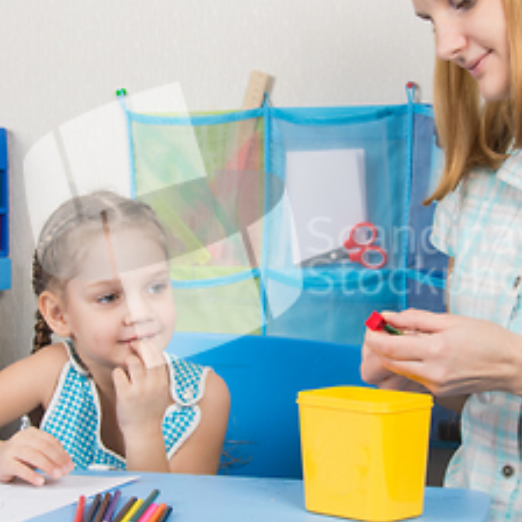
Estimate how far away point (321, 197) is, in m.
1.37
